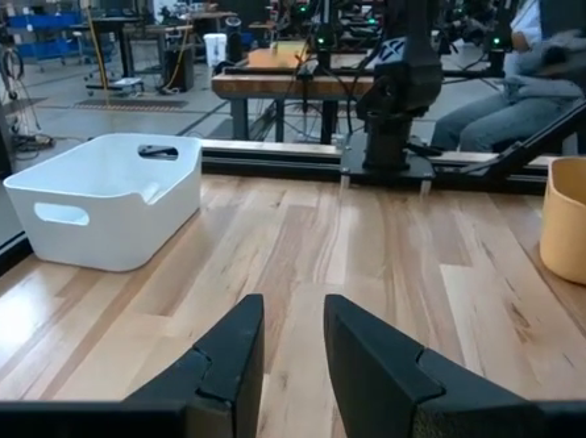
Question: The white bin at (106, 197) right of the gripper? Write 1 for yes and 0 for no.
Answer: 0

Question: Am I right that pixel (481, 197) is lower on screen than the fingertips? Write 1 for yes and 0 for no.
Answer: 0

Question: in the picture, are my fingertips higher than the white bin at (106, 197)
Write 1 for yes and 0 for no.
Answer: 0

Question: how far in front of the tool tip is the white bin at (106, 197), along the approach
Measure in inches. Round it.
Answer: 10

